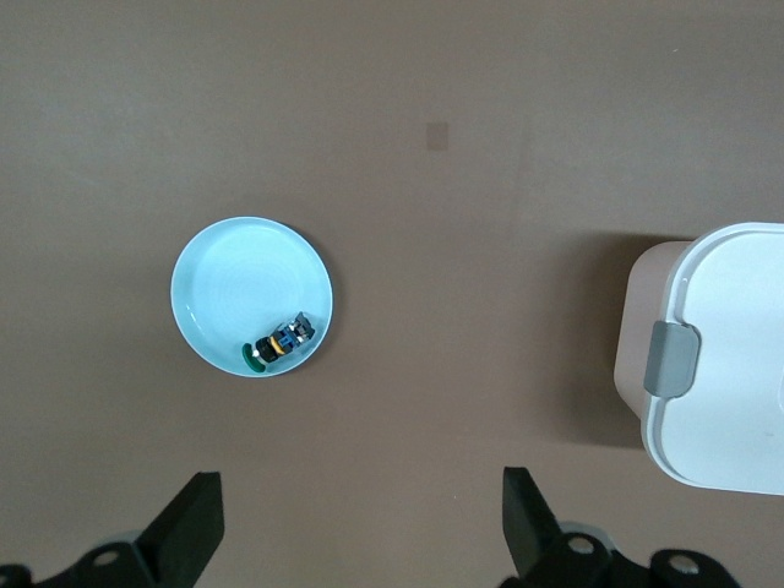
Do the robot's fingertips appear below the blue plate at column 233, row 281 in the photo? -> Yes.
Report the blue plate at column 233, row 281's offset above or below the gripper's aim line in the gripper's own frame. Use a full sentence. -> The gripper's vertical error to the blue plate at column 233, row 281, expressed in its own frame, is 0.049 m up.
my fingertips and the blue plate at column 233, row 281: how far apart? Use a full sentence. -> The distance from the fingertips to the blue plate is 0.431 m.
